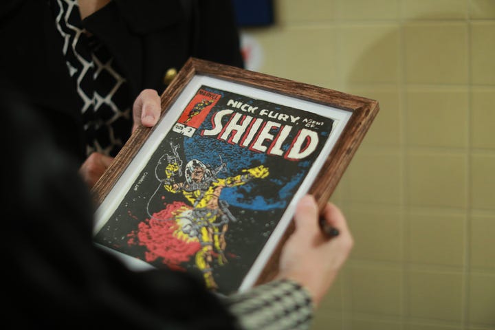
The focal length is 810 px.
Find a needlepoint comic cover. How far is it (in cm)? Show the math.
Pixel: (216, 186)
Edges: (138, 258), (303, 110)
Apparent size = √((303 − 138)² + (258 − 110)²) = 222 px
True size ≈ 25.0 cm
Distance from the camera = focal length × true size ÷ apparent size = 810 × 25.0 ÷ 222 = 91.2 cm
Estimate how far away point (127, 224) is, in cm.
90.7
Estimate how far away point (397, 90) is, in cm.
127.3
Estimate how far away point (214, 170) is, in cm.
92.5
